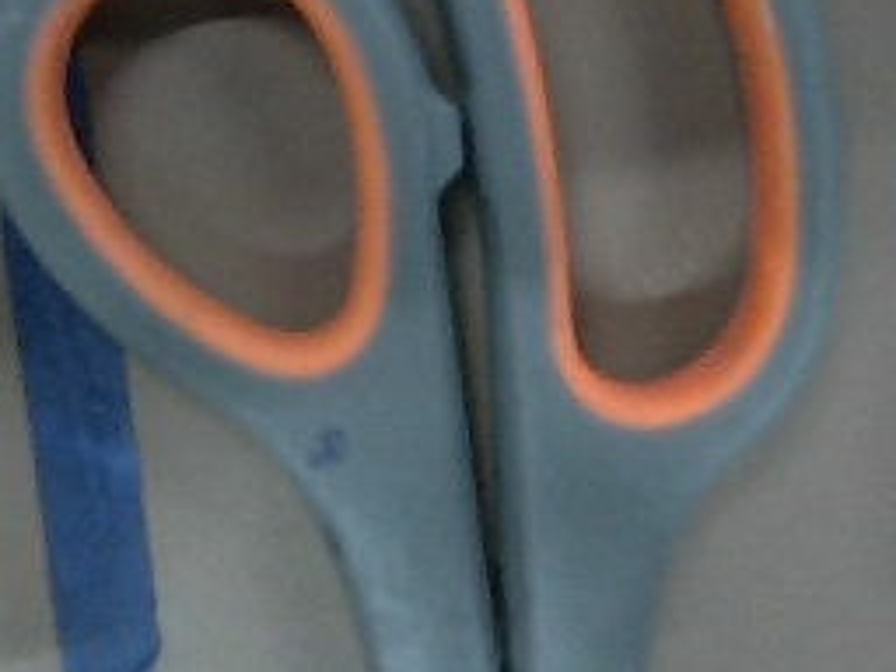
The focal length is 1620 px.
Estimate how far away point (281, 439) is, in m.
0.155
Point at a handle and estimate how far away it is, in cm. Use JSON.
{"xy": [603, 456], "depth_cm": 15.6}
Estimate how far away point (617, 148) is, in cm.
16.0
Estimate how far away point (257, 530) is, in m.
0.162
